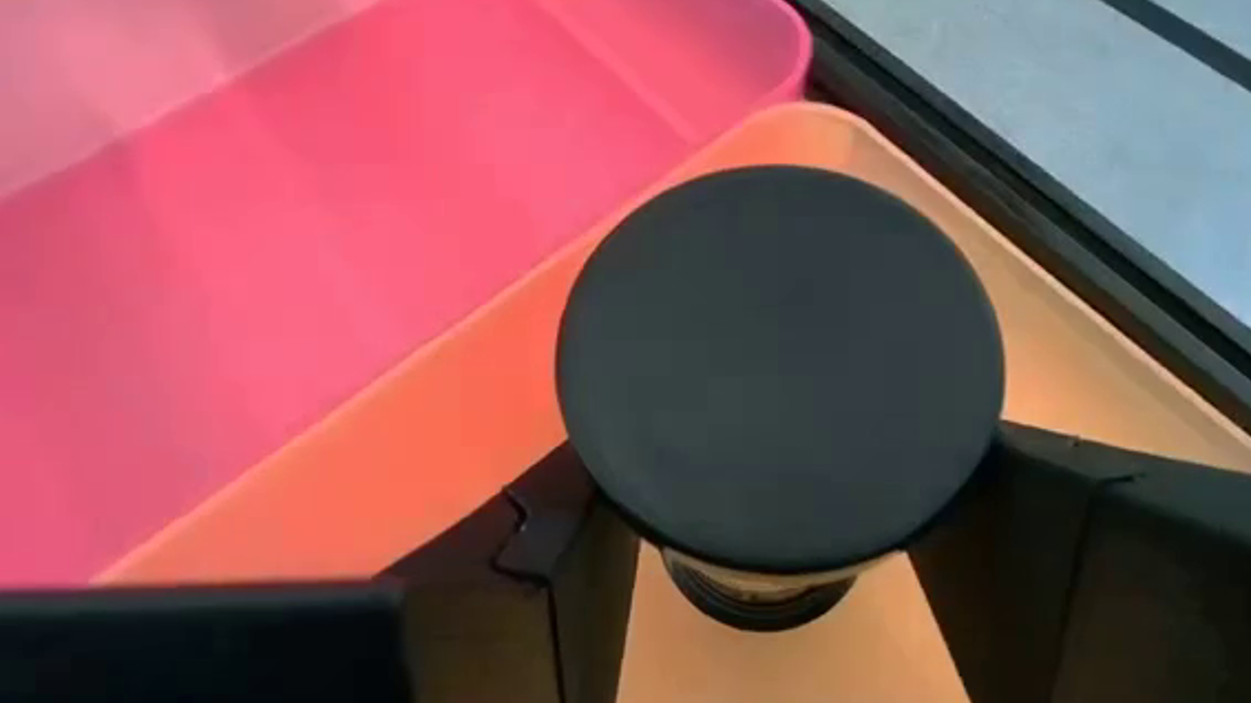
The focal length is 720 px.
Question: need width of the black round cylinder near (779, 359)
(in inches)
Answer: 1.8 inches

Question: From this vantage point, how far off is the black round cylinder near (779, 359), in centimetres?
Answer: 7.5 centimetres

